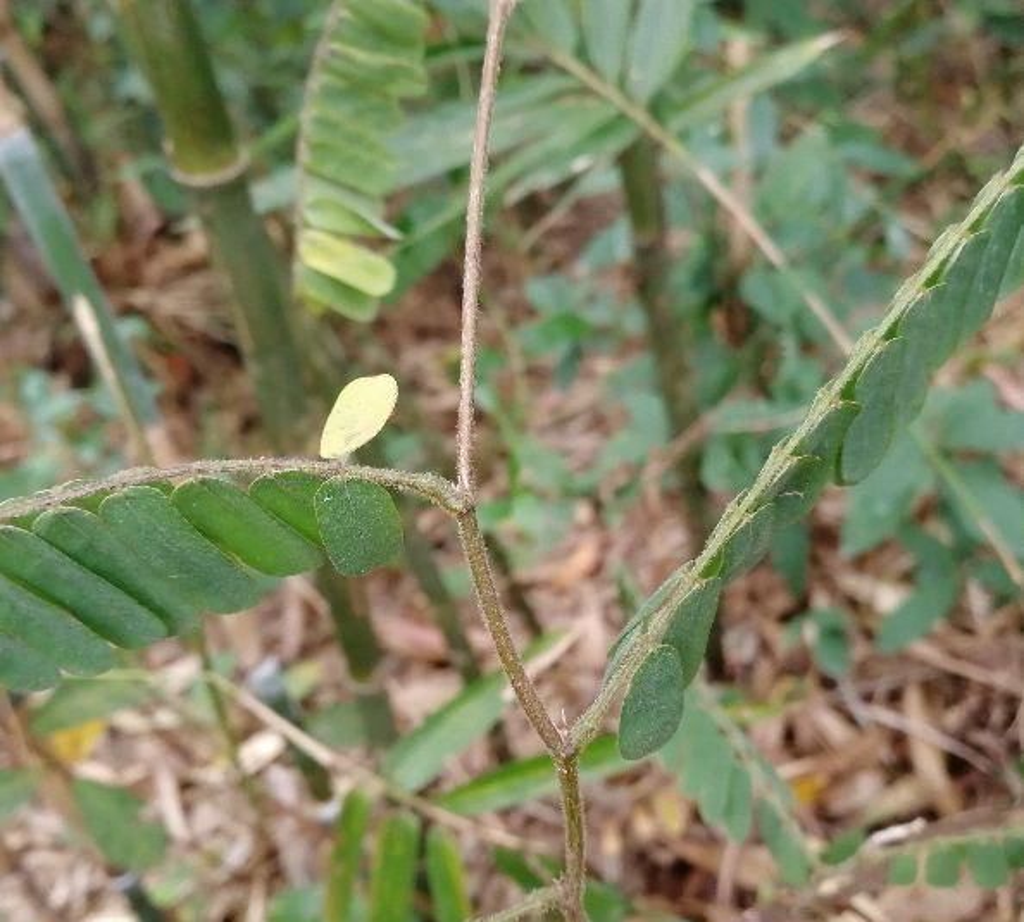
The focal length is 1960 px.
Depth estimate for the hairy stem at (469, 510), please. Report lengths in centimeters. Looks like 22.5 cm.
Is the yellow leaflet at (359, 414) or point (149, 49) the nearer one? I'd say the yellow leaflet at (359, 414).
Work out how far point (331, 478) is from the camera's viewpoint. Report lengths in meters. Approximately 0.235 m.
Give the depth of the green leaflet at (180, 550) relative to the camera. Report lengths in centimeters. That's 25.6 cm.
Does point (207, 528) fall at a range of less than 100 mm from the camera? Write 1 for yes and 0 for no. 0
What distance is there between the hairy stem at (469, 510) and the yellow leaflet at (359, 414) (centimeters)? I get 2.1 cm.
